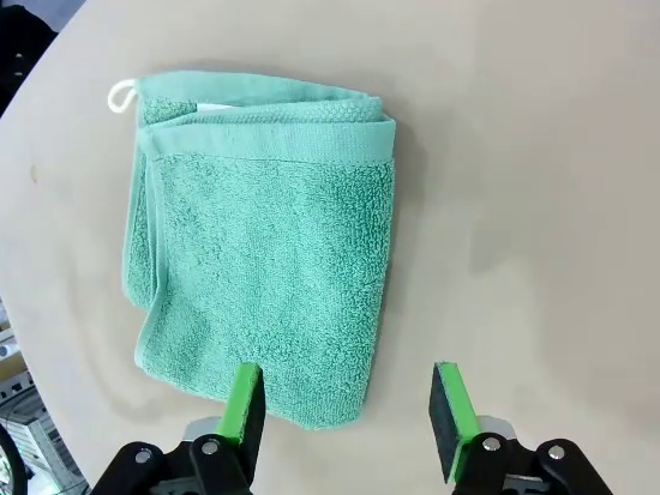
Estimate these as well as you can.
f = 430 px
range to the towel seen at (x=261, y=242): 9 in
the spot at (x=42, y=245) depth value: 17 in
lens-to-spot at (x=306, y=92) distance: 8 in
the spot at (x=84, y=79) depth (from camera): 12 in
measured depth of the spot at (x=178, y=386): 10 in
